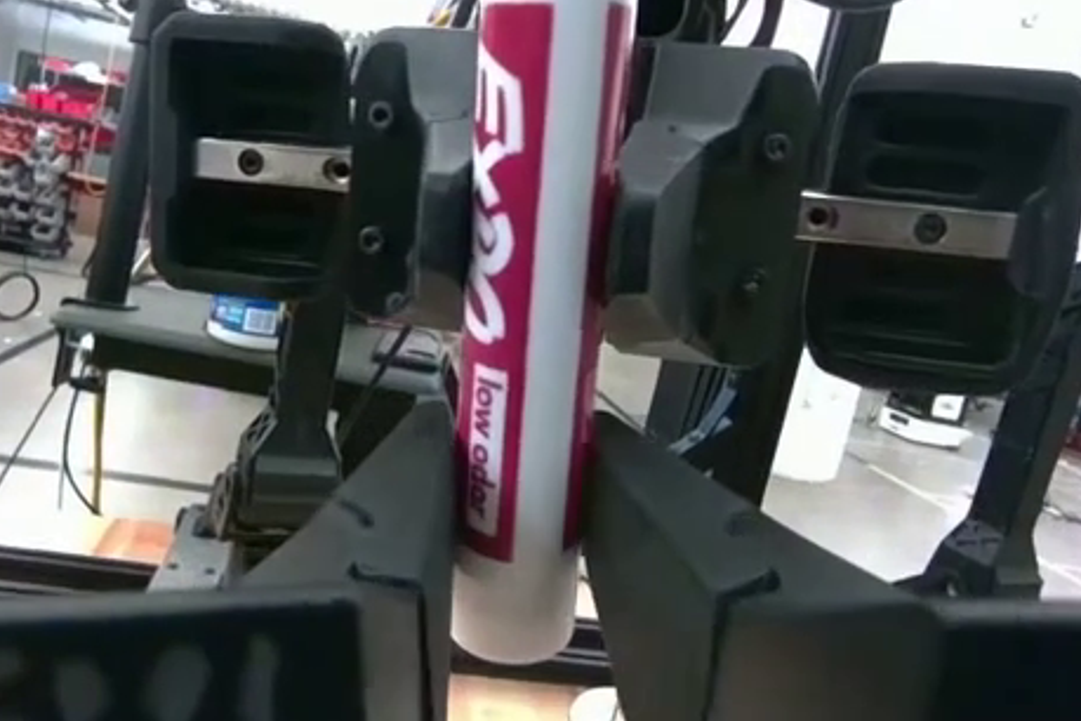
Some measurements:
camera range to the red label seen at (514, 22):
8 cm
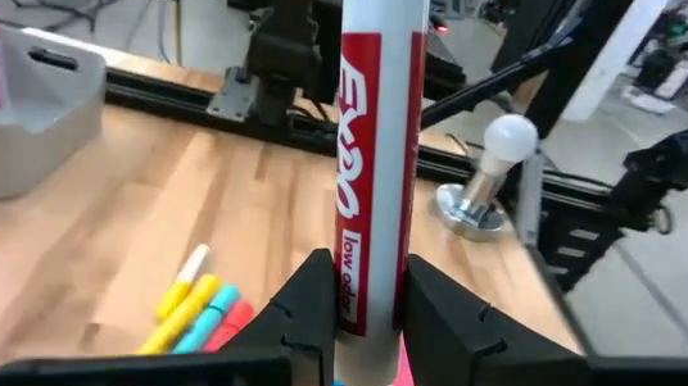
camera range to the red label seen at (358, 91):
8 cm
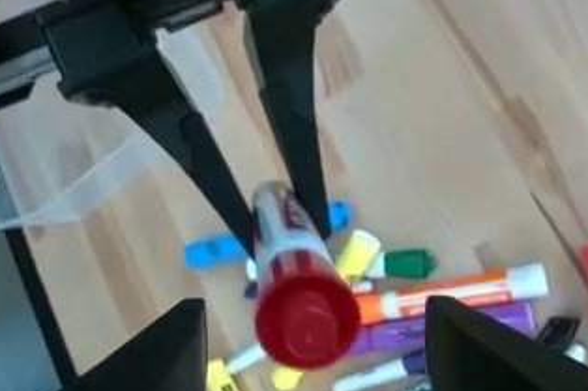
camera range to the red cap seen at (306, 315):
10 cm
